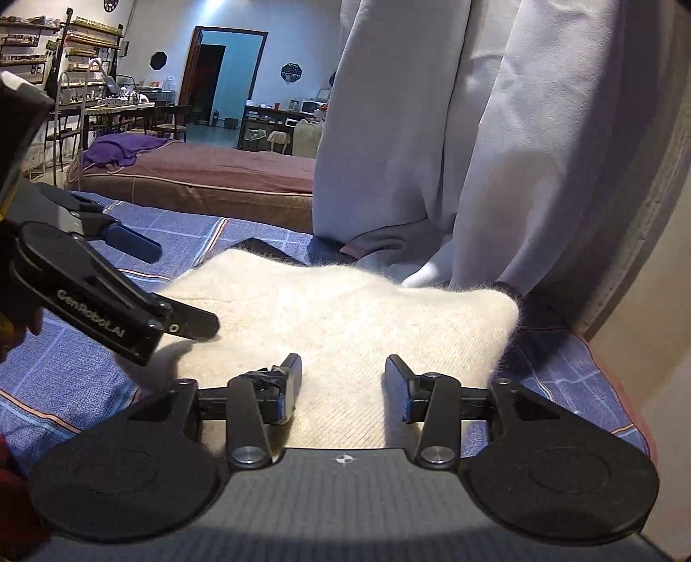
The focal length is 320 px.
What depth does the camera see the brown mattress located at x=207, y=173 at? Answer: 1.01 m.
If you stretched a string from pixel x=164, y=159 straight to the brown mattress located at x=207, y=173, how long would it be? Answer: 0.22 m.
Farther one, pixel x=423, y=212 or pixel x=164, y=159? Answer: Pixel x=164, y=159.
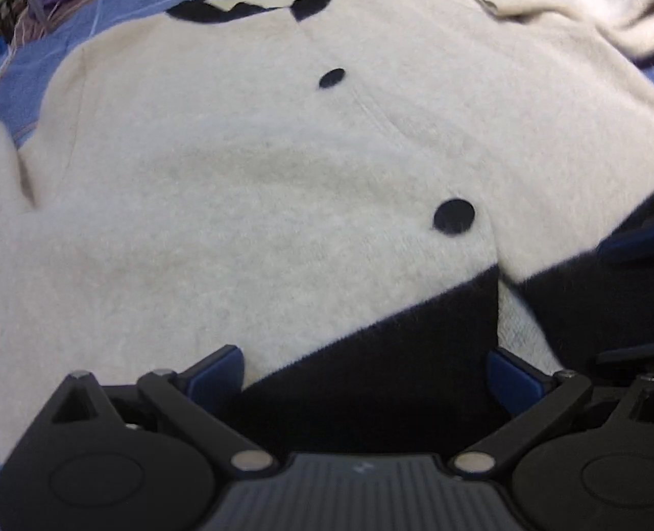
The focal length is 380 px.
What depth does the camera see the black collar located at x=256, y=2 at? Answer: 0.28 m.
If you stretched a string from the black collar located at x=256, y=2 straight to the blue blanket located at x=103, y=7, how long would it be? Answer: 0.27 m.
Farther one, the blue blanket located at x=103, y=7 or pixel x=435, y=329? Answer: The blue blanket located at x=103, y=7.
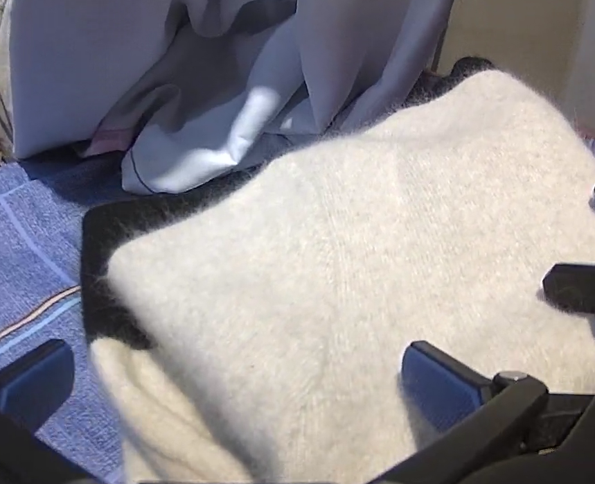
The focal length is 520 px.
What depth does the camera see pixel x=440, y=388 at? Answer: 0.12 m.
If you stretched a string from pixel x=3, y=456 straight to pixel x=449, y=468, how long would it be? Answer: 0.07 m.
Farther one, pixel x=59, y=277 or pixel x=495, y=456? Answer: Pixel x=59, y=277.
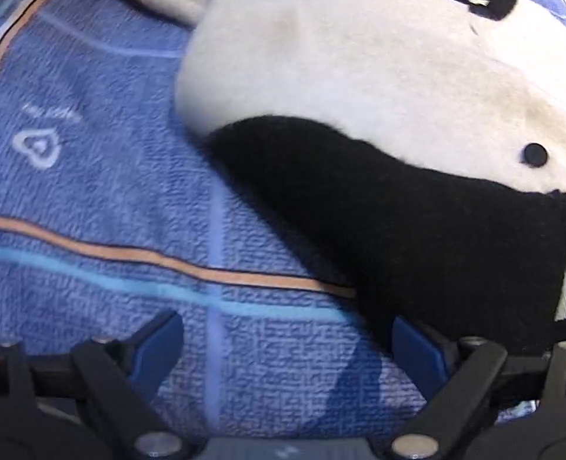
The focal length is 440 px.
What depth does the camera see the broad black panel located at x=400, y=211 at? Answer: 0.17 m.
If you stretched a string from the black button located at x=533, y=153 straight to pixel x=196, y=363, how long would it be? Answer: 0.24 m.
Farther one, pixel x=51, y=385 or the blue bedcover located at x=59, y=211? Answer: The blue bedcover located at x=59, y=211.
